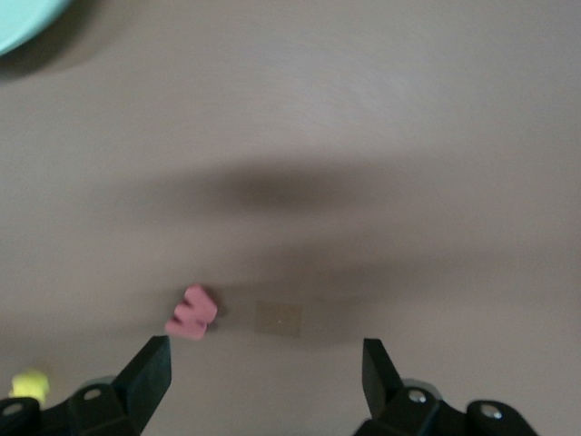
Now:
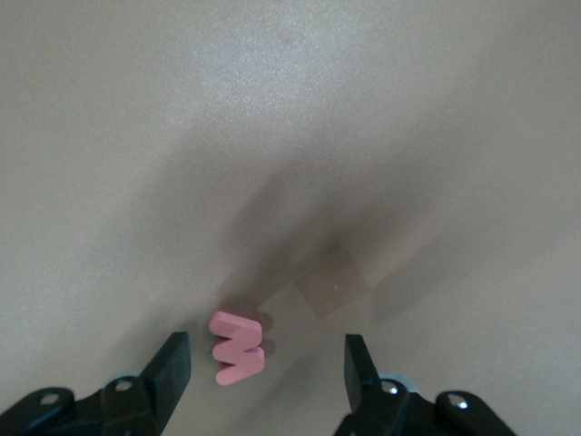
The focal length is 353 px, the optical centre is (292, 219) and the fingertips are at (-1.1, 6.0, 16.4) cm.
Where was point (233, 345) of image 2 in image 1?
[192, 312]
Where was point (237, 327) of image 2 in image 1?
[202, 303]
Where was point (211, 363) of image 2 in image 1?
[168, 312]
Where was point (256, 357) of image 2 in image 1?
[200, 329]
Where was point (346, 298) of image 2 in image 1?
[281, 331]
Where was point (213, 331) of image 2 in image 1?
[185, 296]
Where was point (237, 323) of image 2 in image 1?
[203, 300]
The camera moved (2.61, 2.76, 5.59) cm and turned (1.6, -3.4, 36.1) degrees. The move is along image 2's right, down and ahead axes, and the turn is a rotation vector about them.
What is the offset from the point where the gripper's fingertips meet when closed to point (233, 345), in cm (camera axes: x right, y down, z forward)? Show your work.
Match in image 1: (192, 312)
Lens distortion: small
Without the rotation = (192, 312) rotated by (-1.6, 3.4, -36.1) degrees = (289, 356)
Disparity in x = 289 - 233 = 56 px
Pixels from centre = 289 - 292 = -3 px
Depth = (focal length * move right - pixels from centre * move ahead) / disparity = (353 * 2.61 - (-3) * 5.59) / 56 = (921.33 - (-16.77)) / 56 = 938.1 / 56 = 16.8 cm
Right of the camera = (x - centre x) * depth / focal length = (233 - 292) * 16.8 / 353 = -2.8 cm
Down from the camera = (y - centre y) * depth / focal length = (345 - 219) * 16.8 / 353 = 6.0 cm
Offset = (right, down, depth) - fingertips = (-2.8, 6.0, 16.8) - (-1.1, 6.0, 16.4) = (-1.7, 0.0, 0.4) cm
Between the fingers? yes
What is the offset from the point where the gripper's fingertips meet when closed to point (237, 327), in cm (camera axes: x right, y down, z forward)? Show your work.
Match in image 1: (202, 303)
Lens distortion: small
Without the rotation = (202, 303) rotated by (-1.6, 3.4, -36.1) degrees = (291, 343)
Disparity in x = 291 - 237 = 54 px
Pixels from centre = 291 - 292 = -1 px
Depth = (focal length * move right - pixels from centre * move ahead) / disparity = (353 * 2.61 - (-1) * 5.59) / 54 = (921.33 - (-5.59)) / 54 = 926.92 / 54 = 17.2 cm
Right of the camera = (x - centre x) * depth / focal length = (237 - 292) * 17.2 / 353 = -2.7 cm
Down from the camera = (y - centre y) * depth / focal length = (327 - 219) * 17.2 / 353 = 5.3 cm
Offset = (right, down, depth) - fingertips = (-2.7, 5.3, 17.2) - (-1.1, 6.0, 16.4) = (-1.6, -0.7, 0.8) cm
Between the fingers? maybe
